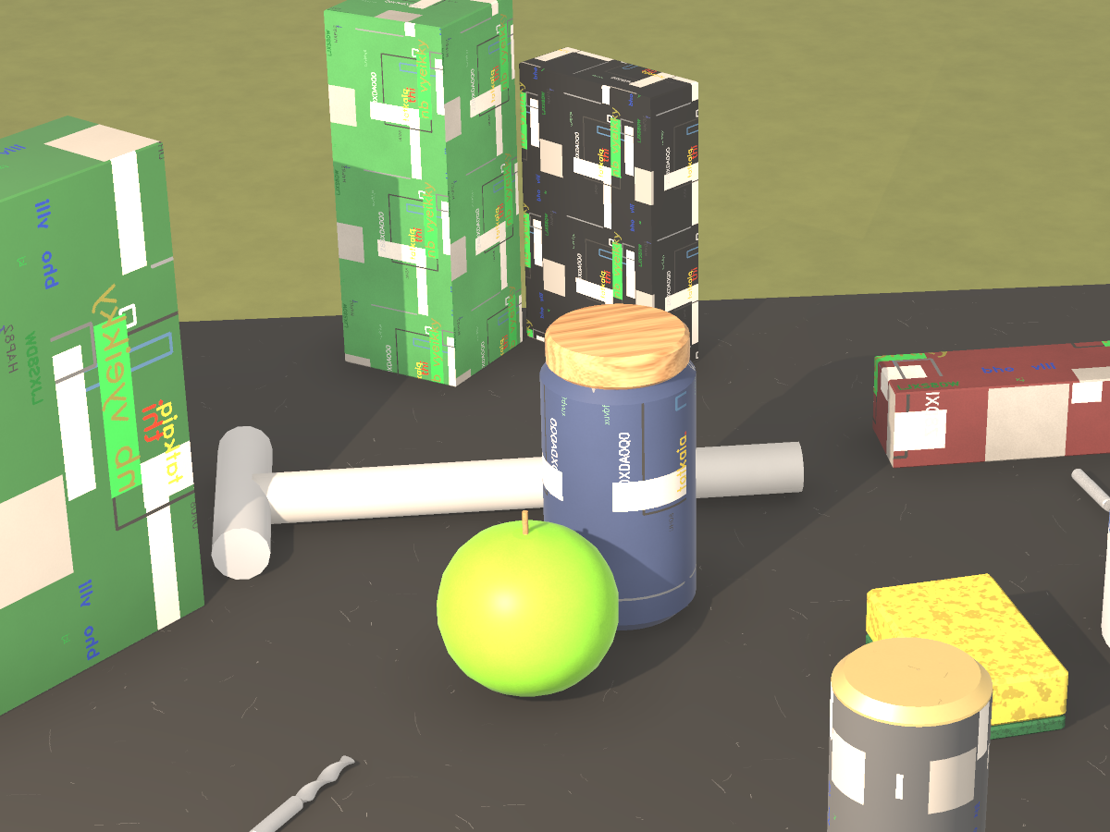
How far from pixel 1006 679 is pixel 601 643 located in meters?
0.166

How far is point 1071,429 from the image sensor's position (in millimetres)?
1310

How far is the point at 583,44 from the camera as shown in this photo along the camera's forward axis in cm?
411.0

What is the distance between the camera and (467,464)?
126.6cm

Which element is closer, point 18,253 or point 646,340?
point 18,253

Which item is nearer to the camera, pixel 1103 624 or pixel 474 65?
pixel 1103 624

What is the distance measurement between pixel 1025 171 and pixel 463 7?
2.299 m

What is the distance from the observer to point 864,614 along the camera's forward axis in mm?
1178

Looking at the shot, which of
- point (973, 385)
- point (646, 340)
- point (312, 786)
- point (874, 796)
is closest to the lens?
point (874, 796)

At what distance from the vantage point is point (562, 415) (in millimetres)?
1130

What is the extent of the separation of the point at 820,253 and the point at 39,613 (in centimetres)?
226.5

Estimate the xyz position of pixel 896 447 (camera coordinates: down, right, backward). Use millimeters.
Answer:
(16, 168, -1304)

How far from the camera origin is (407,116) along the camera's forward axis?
135.6cm

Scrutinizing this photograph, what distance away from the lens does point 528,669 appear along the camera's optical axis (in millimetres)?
1088

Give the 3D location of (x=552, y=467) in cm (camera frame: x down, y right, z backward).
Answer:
(2.2, -0.1, -114.7)

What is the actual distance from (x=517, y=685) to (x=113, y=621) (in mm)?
188

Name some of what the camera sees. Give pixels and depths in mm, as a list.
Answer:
- jar (624, 450): 1126 mm

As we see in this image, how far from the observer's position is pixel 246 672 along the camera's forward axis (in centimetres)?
114.4
